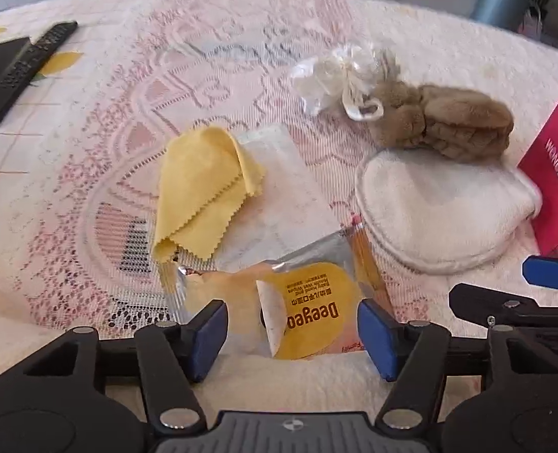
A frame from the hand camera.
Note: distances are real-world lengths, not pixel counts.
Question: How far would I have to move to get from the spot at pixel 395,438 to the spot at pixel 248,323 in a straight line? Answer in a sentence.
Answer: They're about 0.135 m apart.

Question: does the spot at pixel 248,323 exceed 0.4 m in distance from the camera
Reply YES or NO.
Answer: NO

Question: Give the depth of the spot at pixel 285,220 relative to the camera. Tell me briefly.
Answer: 0.269 m or so.

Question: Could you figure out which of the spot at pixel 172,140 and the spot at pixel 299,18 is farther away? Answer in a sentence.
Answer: The spot at pixel 299,18 lies farther out.

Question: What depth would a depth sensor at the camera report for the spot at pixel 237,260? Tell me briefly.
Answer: Around 0.248 m.

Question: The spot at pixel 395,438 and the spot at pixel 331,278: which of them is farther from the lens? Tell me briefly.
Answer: Probably the spot at pixel 331,278.

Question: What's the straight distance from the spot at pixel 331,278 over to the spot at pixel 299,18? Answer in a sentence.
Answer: The distance is about 0.404 m.

